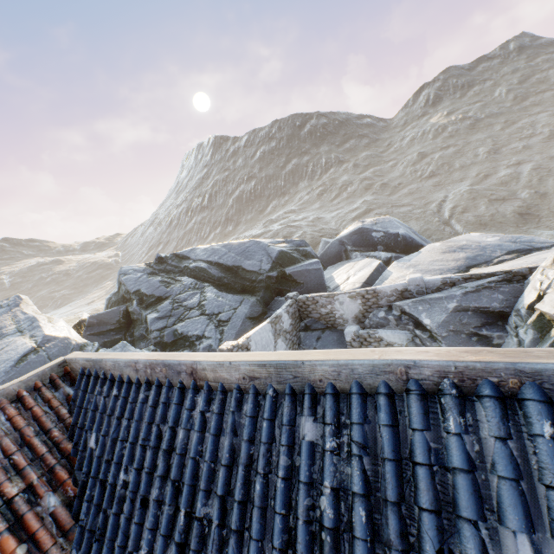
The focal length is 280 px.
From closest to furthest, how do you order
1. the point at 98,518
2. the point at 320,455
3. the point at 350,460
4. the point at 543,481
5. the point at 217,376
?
1. the point at 543,481
2. the point at 350,460
3. the point at 320,455
4. the point at 217,376
5. the point at 98,518

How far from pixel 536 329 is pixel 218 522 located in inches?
461

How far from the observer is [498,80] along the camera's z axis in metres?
77.0

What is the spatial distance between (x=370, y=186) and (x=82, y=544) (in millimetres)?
63256

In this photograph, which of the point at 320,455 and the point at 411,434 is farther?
the point at 320,455

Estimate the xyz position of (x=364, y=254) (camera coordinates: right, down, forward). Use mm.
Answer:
(6775, -1769, 21359)

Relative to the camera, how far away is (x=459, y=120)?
218 feet

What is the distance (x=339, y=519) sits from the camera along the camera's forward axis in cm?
170

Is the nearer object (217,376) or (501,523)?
(501,523)

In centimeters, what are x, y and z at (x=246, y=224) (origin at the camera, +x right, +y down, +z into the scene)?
(-876, -1494, 7900)

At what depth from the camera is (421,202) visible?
145 ft

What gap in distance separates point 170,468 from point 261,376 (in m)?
1.28

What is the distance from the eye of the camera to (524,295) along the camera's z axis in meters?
10.4

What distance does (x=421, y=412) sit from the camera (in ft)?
5.40

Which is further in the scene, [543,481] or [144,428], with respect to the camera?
[144,428]

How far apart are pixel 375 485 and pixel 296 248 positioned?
20208 mm

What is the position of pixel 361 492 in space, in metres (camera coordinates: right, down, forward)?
(0.50, 1.29, 1.66)

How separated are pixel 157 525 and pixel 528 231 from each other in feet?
127

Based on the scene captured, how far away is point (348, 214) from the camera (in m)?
47.7

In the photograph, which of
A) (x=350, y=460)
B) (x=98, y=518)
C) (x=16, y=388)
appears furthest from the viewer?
(x=16, y=388)

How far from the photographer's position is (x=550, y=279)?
31.0 ft

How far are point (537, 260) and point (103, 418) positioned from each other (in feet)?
54.5

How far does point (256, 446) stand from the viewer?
7.19ft
